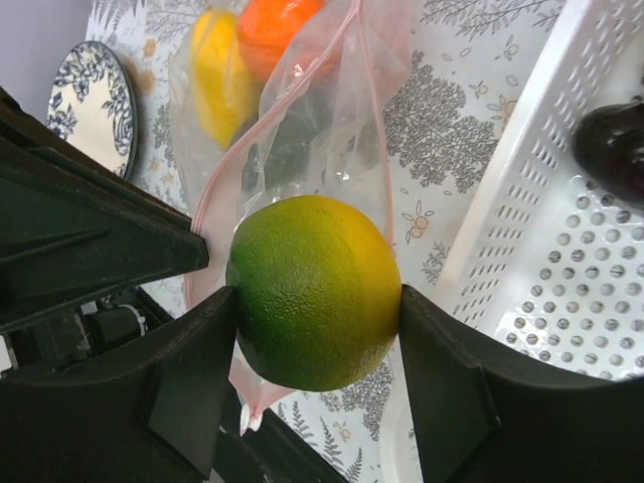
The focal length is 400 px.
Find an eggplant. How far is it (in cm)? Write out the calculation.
Pixel: (614, 141)
Opposite edges: (607, 106), (607, 190)
Apparent span = 190 - 106 = 84 px
True span: about 4.2 cm
Distance from the camera = focal length * true span / apparent span = 400 * 4.2 / 84 = 20.0 cm
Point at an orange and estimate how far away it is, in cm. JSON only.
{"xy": [267, 25], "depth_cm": 26.8}
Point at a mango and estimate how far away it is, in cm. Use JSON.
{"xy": [216, 75], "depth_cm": 30.7}
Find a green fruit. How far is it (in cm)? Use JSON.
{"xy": [312, 292], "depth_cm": 12.4}
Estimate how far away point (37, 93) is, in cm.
55.9
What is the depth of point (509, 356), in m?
0.083
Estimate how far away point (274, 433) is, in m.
0.387
